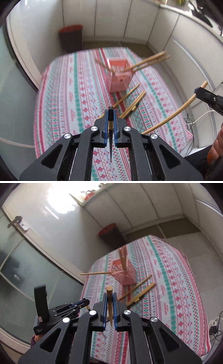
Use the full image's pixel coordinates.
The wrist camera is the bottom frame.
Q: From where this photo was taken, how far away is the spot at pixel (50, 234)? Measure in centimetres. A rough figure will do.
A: 52 centimetres
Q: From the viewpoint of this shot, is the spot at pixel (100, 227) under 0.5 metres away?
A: no
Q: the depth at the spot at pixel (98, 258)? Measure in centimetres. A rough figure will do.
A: 96 centimetres
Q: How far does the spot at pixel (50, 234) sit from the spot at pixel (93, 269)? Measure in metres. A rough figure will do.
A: 0.47 metres
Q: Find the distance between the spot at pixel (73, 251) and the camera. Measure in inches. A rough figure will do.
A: 28 inches
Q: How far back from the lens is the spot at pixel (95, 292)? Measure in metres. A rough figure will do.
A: 0.47 metres
